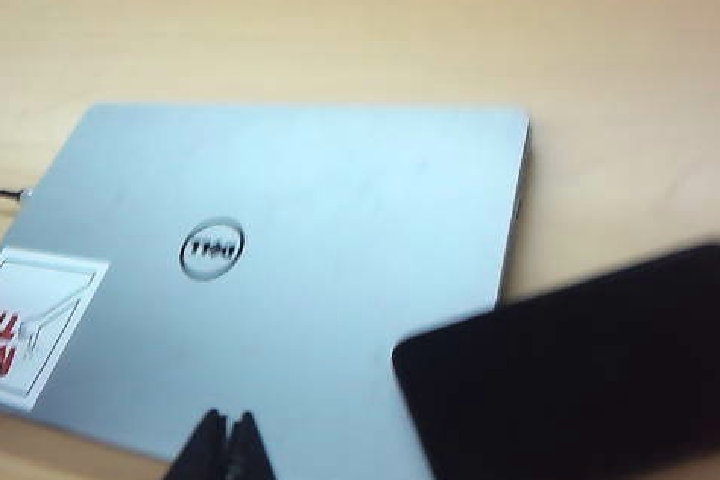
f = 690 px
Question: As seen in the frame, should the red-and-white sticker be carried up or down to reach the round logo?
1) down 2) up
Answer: 2) up

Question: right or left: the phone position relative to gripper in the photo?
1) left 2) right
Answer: 2) right

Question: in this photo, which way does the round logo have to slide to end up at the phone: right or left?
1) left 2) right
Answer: 2) right

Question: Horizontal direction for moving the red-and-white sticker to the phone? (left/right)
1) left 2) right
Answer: 2) right

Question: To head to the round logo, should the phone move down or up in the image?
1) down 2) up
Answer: 2) up

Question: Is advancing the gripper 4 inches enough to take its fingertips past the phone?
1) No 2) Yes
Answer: 1) No

